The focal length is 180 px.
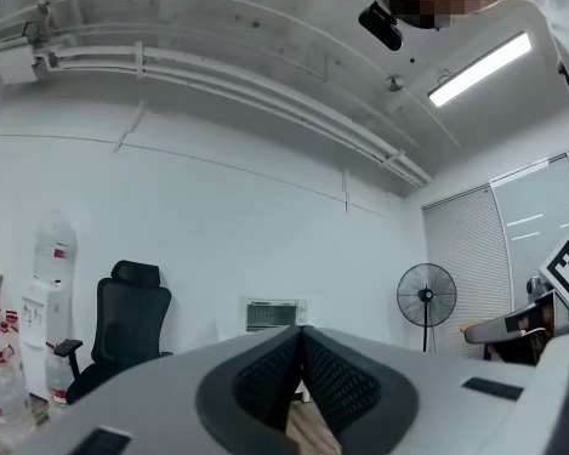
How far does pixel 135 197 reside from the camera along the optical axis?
4.202ft

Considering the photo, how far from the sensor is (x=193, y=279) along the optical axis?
131.2cm

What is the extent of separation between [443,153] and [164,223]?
12.383 ft

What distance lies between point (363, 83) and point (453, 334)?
362.3cm

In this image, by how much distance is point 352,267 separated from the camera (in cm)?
195.4

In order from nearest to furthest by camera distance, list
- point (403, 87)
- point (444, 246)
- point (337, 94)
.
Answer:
point (403, 87) → point (444, 246) → point (337, 94)

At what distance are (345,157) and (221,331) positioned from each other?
8.343 feet

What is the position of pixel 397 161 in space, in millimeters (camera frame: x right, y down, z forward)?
(1541, -928, 2208)

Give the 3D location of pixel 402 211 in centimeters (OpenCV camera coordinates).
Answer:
(194.7, -28.3, 270.3)

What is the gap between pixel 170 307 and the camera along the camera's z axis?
1187 millimetres

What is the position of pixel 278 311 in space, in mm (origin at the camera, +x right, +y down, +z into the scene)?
(-41, 513, 1055)

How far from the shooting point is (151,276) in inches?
44.68

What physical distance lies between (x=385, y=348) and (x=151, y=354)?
4.682 ft

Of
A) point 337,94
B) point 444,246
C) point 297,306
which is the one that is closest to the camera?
point 297,306

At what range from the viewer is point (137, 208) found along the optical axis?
126.8 centimetres

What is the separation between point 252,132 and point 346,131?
40.95 inches

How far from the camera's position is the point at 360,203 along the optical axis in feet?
7.58

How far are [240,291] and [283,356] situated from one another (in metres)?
1.46

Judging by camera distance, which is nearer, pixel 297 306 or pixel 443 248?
pixel 297 306

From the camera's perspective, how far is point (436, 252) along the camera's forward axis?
2.13 m

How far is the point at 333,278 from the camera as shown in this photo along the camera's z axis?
5.945 ft

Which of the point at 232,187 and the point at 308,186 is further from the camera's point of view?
the point at 308,186

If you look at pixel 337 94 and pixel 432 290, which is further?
pixel 337 94
